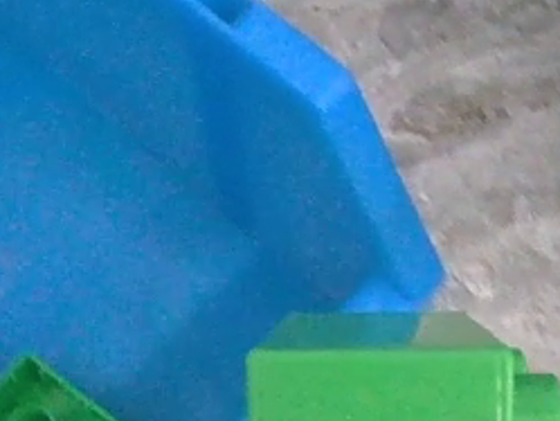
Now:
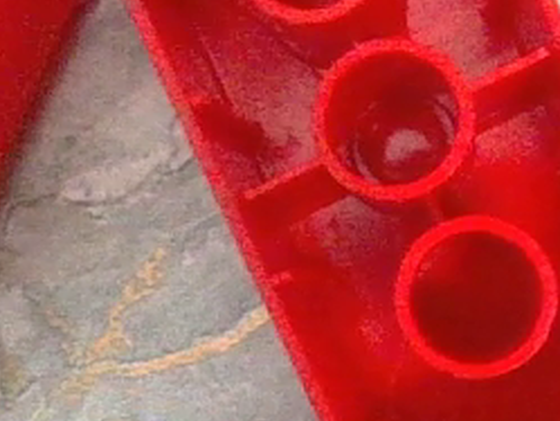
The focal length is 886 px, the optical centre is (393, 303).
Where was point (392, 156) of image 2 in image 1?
out of view
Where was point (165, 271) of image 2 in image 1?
out of view
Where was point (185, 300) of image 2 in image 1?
out of view
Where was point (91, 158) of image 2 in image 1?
out of view
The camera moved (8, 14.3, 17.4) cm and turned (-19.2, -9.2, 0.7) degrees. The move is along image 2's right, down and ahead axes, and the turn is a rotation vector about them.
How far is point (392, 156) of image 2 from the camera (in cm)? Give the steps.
Match in image 1: out of view, so can't triangulate
Depth by eye ≈ 8.9 cm
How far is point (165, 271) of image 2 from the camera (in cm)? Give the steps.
Match in image 1: out of view, so can't triangulate
Depth by eye ≈ 9.6 cm
